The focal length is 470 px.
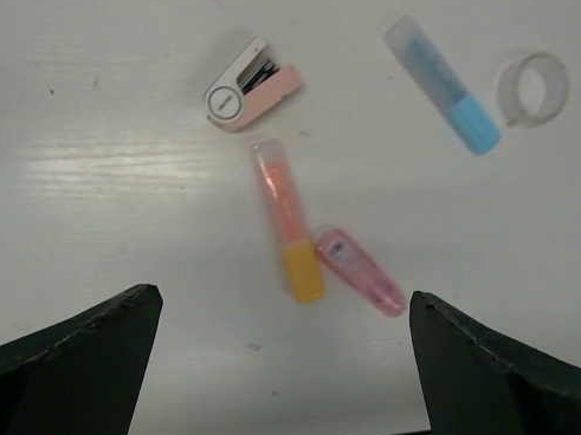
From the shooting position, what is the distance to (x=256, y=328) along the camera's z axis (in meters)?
0.339

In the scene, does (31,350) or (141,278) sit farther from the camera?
(141,278)

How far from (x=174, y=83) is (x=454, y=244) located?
23.9cm

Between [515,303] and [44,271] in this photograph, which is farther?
[515,303]

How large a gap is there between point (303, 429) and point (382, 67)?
28.0cm

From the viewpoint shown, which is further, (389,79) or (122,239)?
(389,79)

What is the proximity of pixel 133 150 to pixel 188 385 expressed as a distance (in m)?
0.172

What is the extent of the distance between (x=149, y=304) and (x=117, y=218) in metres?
0.194

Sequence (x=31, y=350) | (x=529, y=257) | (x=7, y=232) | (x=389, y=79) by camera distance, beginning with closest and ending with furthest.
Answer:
(x=31, y=350)
(x=7, y=232)
(x=389, y=79)
(x=529, y=257)

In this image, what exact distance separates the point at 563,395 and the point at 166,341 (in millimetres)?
303

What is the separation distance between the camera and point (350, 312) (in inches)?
13.81

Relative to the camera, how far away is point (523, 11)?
0.362 metres

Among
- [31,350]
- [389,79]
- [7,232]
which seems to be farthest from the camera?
[389,79]

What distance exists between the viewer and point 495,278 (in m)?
0.370

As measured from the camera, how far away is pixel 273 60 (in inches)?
13.07

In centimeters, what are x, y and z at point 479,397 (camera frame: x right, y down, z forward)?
(3.7, 3.5, 8.8)

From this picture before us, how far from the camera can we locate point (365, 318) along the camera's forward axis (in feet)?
1.158

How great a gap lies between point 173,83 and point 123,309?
0.233 meters

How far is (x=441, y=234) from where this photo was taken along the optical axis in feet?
1.181

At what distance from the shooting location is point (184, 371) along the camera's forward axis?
332 mm

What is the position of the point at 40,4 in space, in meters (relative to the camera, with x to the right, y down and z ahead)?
(-0.159, -0.136, 0.306)

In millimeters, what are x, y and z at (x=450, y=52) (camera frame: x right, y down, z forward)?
(120, -124, 353)

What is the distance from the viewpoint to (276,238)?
33.6 cm
